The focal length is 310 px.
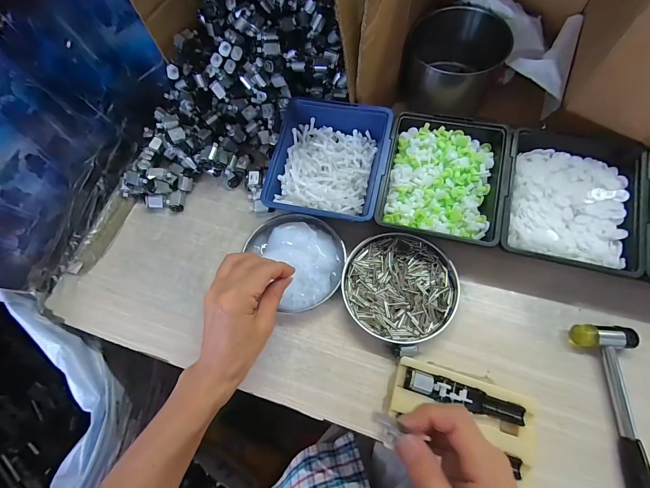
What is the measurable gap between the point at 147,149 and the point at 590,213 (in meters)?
0.60

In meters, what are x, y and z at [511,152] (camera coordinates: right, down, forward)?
(0.229, -0.112, 0.380)

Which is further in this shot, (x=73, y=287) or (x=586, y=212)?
(x=73, y=287)

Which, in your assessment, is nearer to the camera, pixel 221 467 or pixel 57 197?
pixel 57 197

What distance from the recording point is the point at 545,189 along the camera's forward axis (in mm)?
376

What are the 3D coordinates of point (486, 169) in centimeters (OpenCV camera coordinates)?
(20.5, -9.5, 39.3)

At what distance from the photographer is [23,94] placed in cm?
32.5

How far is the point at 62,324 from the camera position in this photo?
401 millimetres

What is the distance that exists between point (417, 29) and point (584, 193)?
317 mm

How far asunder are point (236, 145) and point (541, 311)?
1.522 feet

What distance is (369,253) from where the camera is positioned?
1.306ft

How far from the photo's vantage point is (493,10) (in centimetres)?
45.4

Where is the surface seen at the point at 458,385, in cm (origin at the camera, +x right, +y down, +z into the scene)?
(14.0, 14.9, 32.6)

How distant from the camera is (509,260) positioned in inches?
16.56

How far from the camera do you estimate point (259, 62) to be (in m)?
0.45

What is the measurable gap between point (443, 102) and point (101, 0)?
47.5cm

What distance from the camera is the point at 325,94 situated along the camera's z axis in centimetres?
49.0

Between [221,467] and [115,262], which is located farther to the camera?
[221,467]

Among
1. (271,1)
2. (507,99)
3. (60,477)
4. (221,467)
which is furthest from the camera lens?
(221,467)

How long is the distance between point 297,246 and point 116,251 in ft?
0.85

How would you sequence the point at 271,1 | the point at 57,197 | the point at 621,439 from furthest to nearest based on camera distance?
1. the point at 271,1
2. the point at 57,197
3. the point at 621,439

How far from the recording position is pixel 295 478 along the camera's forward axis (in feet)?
1.36

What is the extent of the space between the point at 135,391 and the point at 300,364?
0.954 feet
